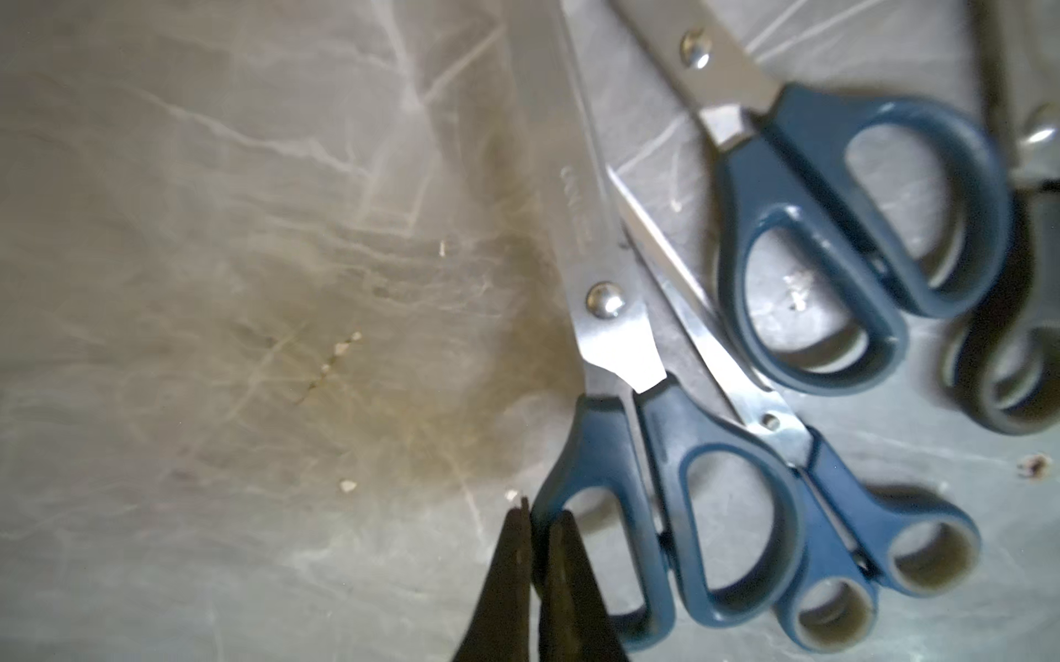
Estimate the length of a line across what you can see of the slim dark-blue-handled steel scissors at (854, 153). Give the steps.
Actual size ≈ 5.5 cm
Edges: (721, 200), (962, 115)
Size in pixels = √((962 − 721)² + (200 − 115)²) = 256 px
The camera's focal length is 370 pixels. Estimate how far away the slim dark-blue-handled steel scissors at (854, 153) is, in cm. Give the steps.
Distance from the camera = focal length × actual size / size in pixels = 370 × 5.5 / 256 = 7.9 cm
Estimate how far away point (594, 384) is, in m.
0.09
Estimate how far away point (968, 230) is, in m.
0.09
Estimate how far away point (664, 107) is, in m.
0.09
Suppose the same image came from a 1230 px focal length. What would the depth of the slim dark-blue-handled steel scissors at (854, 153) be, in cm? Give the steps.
Distance from the camera = focal length × actual size / size in pixels = 1230 × 5.5 / 256 = 26.4 cm
